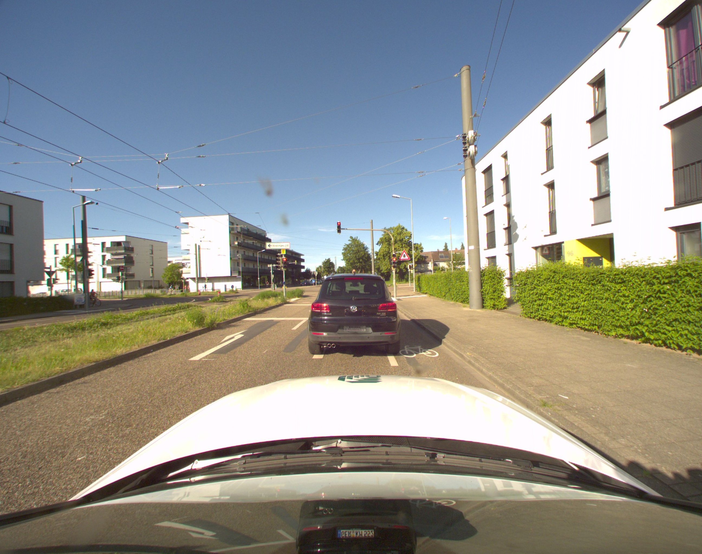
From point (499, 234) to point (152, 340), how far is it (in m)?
17.0

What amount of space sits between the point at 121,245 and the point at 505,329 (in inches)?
3129

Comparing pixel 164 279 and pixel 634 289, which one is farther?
pixel 164 279

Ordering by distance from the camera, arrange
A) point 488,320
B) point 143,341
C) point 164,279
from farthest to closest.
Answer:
point 164,279, point 488,320, point 143,341

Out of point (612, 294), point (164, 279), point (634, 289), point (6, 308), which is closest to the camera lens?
point (634, 289)

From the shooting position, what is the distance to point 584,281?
19.8 feet

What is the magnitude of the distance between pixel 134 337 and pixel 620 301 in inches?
437

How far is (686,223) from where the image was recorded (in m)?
6.91

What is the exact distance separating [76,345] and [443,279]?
15.1 meters

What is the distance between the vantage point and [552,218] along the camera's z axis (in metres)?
11.9

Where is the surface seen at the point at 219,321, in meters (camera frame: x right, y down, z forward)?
(-4.66, 1.56, 9.01)

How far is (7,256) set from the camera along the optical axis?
784 inches

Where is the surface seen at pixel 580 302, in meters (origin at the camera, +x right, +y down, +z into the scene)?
(5.31, 0.62, 6.21)

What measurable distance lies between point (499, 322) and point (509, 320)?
0.55 m

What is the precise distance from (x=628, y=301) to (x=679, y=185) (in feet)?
16.4

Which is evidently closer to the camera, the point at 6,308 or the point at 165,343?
the point at 165,343

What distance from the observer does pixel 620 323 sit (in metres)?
5.32

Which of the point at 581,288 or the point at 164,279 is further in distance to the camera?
the point at 164,279

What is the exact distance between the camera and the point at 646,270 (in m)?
4.69

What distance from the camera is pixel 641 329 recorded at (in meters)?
4.90

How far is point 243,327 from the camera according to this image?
8.42 metres

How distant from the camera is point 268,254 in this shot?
78.6 metres

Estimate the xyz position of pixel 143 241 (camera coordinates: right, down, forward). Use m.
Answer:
(-51.76, -8.13, 64.16)
